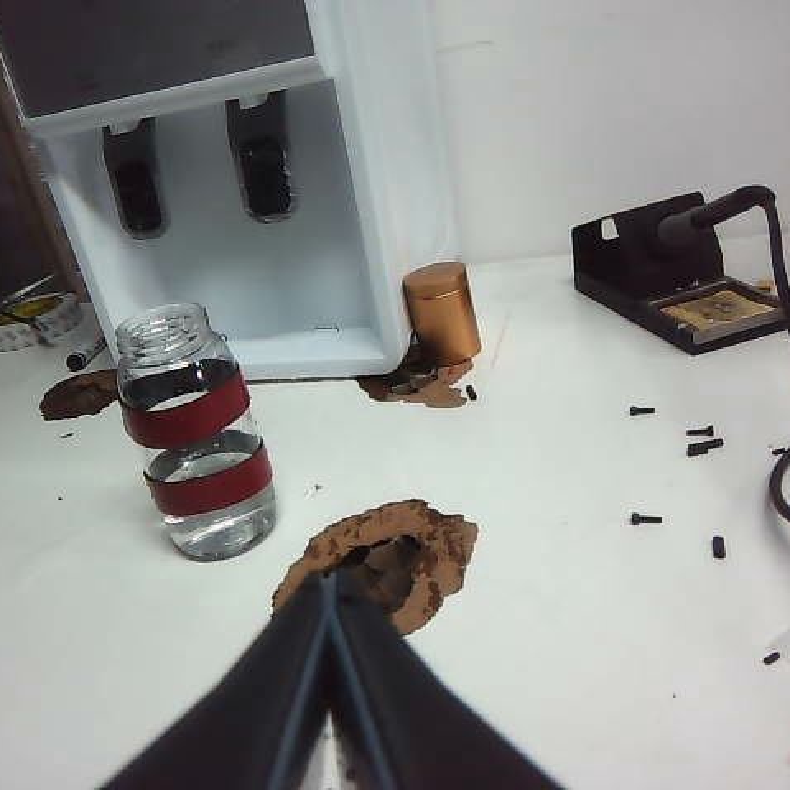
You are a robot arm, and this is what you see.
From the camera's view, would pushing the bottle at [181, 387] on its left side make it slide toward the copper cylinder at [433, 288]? yes
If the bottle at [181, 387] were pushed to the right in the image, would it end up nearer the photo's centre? yes
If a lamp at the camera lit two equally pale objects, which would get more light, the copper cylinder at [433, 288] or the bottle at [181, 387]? the bottle
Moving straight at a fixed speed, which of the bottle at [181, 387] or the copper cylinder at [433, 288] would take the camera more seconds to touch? the copper cylinder
